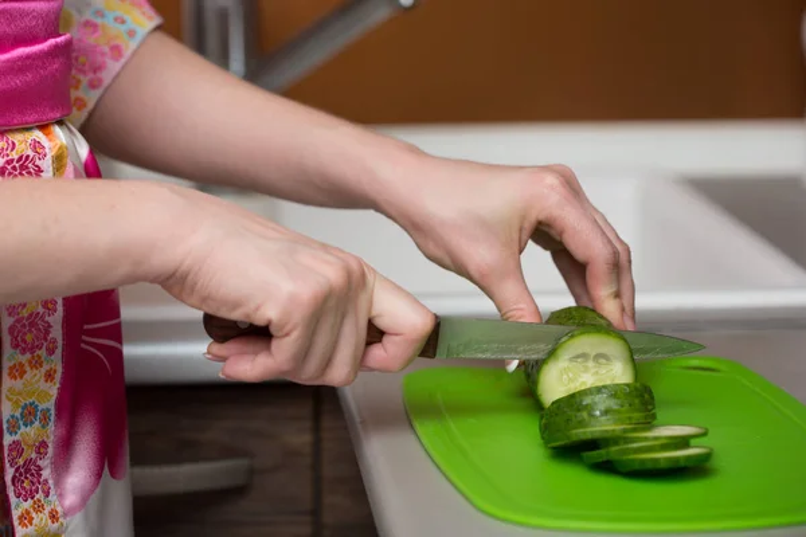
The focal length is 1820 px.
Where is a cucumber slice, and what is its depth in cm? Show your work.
Location: (594, 423)
Edges: (540, 428), (656, 416)
Span in the image = √((656 - 540)² + (428 - 416)²) = 117 px
Actual span ≈ 5.3 cm
Depth = focal length × actual span / span in the image = 1820 × 5.3 / 117 = 82.4 cm
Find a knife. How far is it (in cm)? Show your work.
Location: (481, 337)
Edges: (207, 329), (703, 345)
Span in the image = √((703 - 207)² + (345 - 329)²) = 496 px
Actual span ≈ 23.2 cm
Depth = focal length × actual span / span in the image = 1820 × 23.2 / 496 = 85.1 cm
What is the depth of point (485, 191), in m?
0.880
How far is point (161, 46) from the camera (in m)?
0.919
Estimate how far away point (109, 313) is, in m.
0.856
